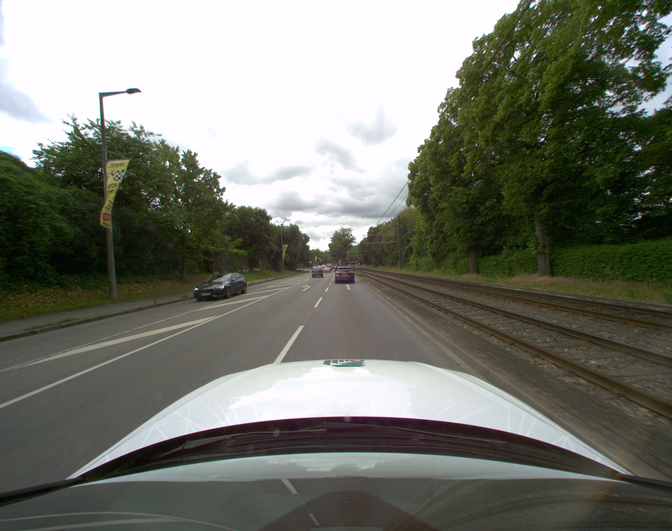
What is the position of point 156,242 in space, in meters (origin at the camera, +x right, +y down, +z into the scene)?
(-13.46, -1.54, 18.34)

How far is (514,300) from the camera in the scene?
1020 centimetres

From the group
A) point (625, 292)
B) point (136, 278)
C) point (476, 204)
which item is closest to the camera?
point (625, 292)

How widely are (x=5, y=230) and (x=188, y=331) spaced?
10623 millimetres

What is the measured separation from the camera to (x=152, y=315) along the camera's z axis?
9.60 meters

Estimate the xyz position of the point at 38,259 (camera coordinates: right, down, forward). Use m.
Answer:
(-13.64, -0.19, 11.35)

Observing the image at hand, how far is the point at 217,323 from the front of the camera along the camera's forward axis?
280 inches

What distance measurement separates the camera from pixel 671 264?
9287mm

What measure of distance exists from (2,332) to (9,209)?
236 inches

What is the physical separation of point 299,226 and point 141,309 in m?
49.3

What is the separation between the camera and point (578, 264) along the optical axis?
12.9 metres

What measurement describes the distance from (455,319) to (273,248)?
141 ft

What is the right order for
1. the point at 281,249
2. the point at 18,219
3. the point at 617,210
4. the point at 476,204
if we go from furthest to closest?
the point at 281,249 > the point at 476,204 > the point at 617,210 > the point at 18,219

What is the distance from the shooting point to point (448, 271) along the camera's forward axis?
2748 centimetres

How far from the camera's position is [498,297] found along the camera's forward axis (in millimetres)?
11017

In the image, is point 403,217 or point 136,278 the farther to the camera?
point 403,217

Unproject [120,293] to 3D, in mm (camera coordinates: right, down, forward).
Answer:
(-13004, 1735, 14827)

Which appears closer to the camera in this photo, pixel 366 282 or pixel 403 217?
pixel 366 282

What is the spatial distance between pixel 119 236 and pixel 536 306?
2051 centimetres

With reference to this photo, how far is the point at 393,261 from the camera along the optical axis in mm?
63025

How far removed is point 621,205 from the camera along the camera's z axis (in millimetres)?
11361

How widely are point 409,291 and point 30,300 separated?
58.8 ft

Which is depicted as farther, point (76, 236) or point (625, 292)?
point (76, 236)
